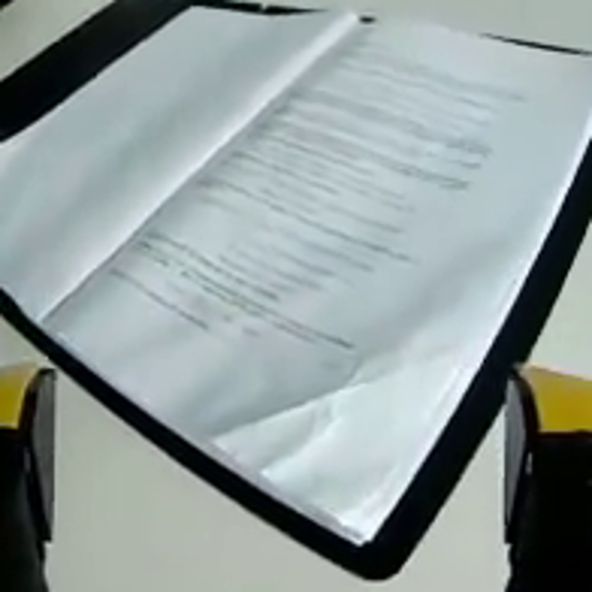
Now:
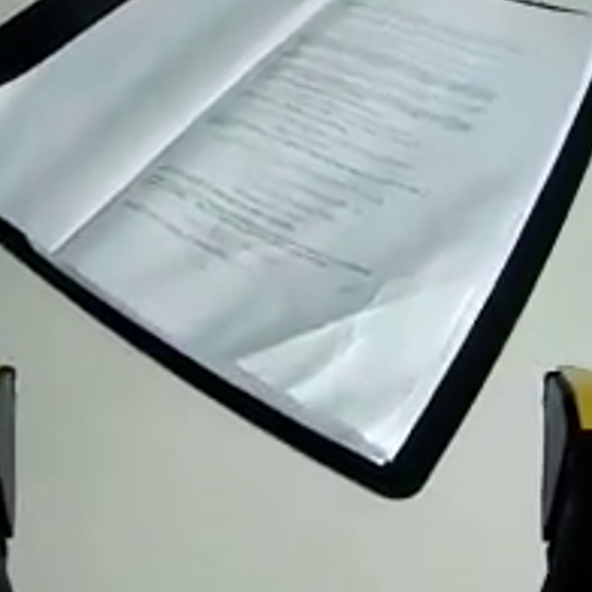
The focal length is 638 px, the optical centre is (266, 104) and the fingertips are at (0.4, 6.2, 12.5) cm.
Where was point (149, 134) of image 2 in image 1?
[139, 197]
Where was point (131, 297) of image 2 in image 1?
[116, 368]
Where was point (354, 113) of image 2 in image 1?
[346, 173]
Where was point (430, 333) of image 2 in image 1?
[413, 411]
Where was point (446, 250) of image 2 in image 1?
[436, 319]
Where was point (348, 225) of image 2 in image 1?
[335, 294]
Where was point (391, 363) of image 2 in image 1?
[371, 443]
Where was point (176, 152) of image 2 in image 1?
[164, 217]
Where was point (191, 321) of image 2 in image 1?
[174, 394]
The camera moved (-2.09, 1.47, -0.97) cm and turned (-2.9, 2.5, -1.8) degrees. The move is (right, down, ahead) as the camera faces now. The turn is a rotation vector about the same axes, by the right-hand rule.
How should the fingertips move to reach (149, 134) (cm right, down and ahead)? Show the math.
In image 1: (139, 197)
Lens distortion: small
Without the rotation = (139, 197) rotated by (2.9, -2.5, 1.8) degrees = (108, 161)
Shift in x = 108 - 149 = -41 px
Pixels from centre = 108 - 266 = -158 px
Depth = (focal length * move right - pixels from centre * move ahead) / shift = (638 * (-2.09) - (-158) * (-0.97)) / (-41) = (-1333.42 - 153.26) / (-41) = -1486.68 / (-41) = 36.3 cm
Right of the camera = (x - centre x) * depth / focal length = (149 - 266) * 36.3 / 638 = -6.7 cm
Down from the camera = (y - centre y) * depth / focal length = (134 - 104) * 36.3 / 638 = 1.7 cm
From the fingertips = (right, down, depth) - fingertips = (-6.7, 1.7, 36.3) - (0.4, 6.2, 12.5) = (-7.1, -4.5, 23.8) cm
Would the fingertips close on that exact spot? no
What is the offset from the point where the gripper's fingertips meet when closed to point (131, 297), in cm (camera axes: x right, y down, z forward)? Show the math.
In image 1: (116, 368)
Lens distortion: too large to triangulate
Depth by eye ~ 26.6 cm
Right of the camera ~ -5.9 cm
Down from the camera ~ 8.5 cm
From the fingertips = (right, down, depth) - fingertips = (-5.9, 8.5, 26.6) - (0.4, 6.2, 12.5) = (-6.3, 2.3, 14.1) cm
Would the fingertips close on that exact spot? no
